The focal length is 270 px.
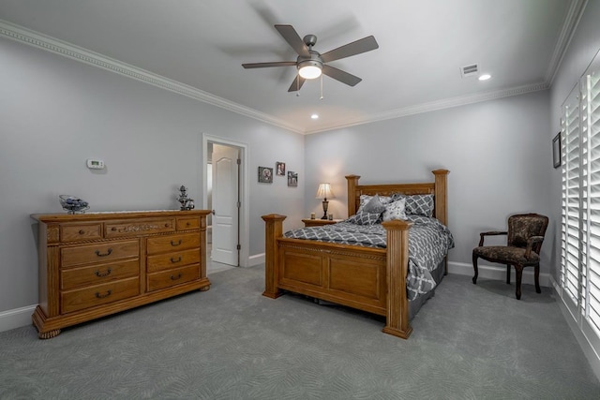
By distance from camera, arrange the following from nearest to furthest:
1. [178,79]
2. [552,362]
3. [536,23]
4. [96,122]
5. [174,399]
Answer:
1. [174,399]
2. [552,362]
3. [536,23]
4. [96,122]
5. [178,79]

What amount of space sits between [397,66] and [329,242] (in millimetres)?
2132

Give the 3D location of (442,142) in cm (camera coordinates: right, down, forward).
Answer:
(223, -90, 423)

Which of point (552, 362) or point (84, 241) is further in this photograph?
point (84, 241)

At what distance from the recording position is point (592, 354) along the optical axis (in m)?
1.83

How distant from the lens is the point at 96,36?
2.55 meters

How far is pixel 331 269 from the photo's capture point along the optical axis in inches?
110

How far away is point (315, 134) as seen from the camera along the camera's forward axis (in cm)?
565

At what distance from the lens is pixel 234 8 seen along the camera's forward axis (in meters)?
2.18

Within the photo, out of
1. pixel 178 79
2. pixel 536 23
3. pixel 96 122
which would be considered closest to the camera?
pixel 536 23

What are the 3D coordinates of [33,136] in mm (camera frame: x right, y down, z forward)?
(-2494, -596, 2527)

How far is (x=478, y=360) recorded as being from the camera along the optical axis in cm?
190

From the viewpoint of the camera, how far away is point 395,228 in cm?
226

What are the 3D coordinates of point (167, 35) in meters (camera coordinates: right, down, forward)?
(-1.24, -1.54, 2.53)

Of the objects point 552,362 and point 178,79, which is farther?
point 178,79

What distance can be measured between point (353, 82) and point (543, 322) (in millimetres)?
2886

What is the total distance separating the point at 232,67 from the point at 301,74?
1026 mm

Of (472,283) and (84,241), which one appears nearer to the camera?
(84,241)

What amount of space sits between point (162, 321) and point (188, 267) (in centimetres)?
78

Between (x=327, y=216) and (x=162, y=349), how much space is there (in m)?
3.69

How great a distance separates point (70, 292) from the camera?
7.77 ft

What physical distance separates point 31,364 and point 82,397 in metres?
0.67

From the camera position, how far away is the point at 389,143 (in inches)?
186
